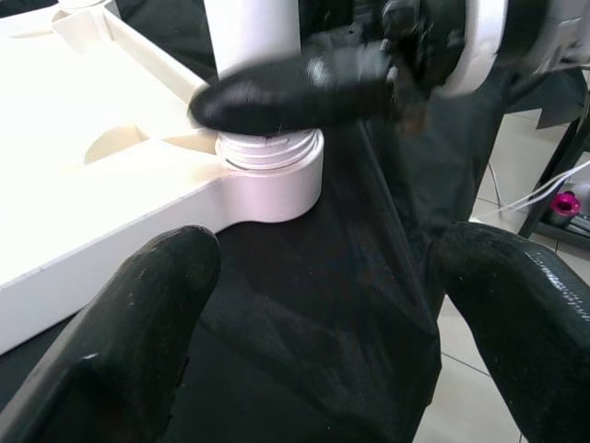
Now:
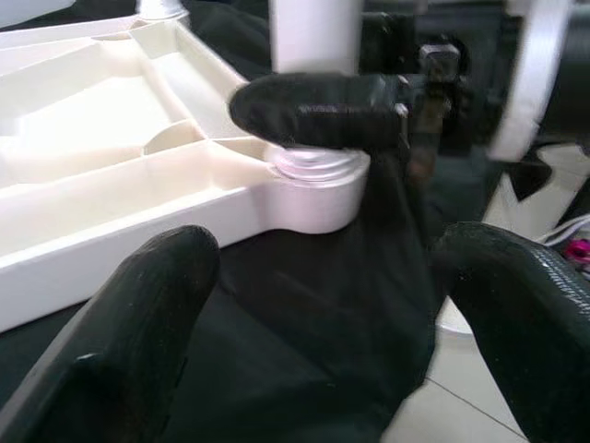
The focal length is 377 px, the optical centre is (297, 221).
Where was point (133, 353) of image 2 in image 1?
on the gripper
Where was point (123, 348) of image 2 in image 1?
on the gripper
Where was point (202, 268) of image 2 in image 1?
on the gripper
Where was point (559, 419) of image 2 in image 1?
on the gripper
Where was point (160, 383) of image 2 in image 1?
on the gripper
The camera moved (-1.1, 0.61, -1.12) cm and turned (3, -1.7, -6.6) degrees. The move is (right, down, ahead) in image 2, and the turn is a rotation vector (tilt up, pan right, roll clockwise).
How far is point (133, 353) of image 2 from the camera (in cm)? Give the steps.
Match in image 1: it moves with the camera, so can't triangulate
Depth by eye ≈ 5.7 cm
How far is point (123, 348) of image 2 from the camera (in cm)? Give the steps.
Match in image 1: it moves with the camera, so can't triangulate
Depth by eye ≈ 5.6 cm
